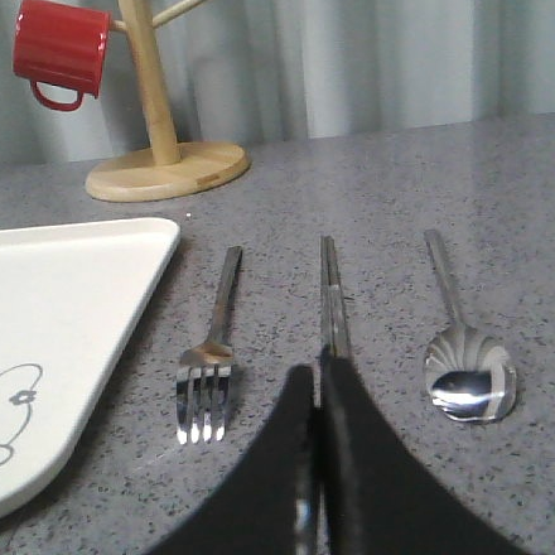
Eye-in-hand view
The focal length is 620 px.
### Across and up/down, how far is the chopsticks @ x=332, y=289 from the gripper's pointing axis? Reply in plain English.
It's 0.008 metres right and 0.078 metres down.

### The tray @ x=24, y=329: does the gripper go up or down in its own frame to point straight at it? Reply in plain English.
Go down.

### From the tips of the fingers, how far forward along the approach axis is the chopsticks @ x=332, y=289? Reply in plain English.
0.218 metres in the pointing direction.

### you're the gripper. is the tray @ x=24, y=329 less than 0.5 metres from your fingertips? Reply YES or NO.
YES.

